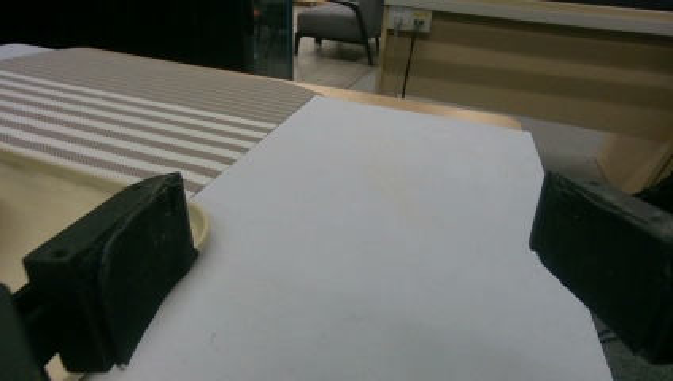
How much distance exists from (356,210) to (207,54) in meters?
1.448

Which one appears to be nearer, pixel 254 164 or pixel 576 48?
pixel 254 164

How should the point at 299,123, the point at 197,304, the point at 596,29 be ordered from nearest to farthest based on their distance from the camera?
1. the point at 197,304
2. the point at 299,123
3. the point at 596,29

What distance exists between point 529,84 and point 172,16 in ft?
4.670

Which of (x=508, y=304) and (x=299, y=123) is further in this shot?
(x=299, y=123)

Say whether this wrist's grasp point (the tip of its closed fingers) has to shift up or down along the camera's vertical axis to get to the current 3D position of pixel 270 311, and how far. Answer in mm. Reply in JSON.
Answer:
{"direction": "down", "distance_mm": 54}

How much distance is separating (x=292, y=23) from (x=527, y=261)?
2.147 meters

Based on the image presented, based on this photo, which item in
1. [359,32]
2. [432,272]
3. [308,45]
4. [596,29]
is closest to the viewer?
[432,272]

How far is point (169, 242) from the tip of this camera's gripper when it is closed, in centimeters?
5.7

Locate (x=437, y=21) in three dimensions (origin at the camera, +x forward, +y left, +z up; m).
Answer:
(1.366, -0.407, 0.678)

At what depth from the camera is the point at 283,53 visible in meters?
2.023

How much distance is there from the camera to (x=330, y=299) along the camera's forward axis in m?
0.187

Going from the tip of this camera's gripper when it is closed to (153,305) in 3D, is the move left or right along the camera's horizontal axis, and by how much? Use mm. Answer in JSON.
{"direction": "left", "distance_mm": 50}

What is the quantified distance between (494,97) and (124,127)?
143.9 centimetres

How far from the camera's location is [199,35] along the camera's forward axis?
139.6cm

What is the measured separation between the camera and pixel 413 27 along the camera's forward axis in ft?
4.609

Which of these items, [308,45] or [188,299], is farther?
[308,45]

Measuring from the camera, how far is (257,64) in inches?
67.83

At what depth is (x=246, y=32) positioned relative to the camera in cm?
152.5

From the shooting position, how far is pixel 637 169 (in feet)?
4.857

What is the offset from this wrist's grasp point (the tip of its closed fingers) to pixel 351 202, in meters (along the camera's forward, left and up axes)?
(0.148, -0.003, 0.000)

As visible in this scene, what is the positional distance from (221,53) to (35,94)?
119.5 centimetres

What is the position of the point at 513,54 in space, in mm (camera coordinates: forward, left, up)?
(1335, -696, 534)

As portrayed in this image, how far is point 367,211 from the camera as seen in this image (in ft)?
0.826

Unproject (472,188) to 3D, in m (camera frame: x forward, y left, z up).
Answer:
(0.285, -0.114, 0.003)

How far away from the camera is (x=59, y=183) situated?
0.252 meters

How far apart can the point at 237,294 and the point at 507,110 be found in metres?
1.531
